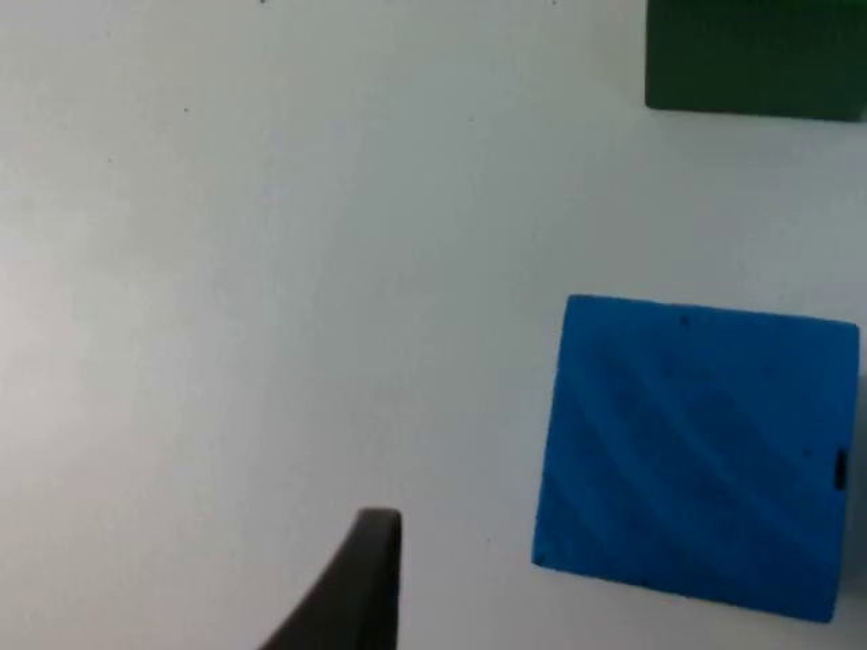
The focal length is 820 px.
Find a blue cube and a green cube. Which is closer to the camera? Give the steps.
Blue cube: pixel (698, 454), depth ≈ 14.5 cm
Green cube: pixel (752, 61), depth ≈ 19.1 cm
Compare the depths: 14.5 < 19.1
Closer: blue cube
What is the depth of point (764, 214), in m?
0.205
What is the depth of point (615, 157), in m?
0.217
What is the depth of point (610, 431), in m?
0.150
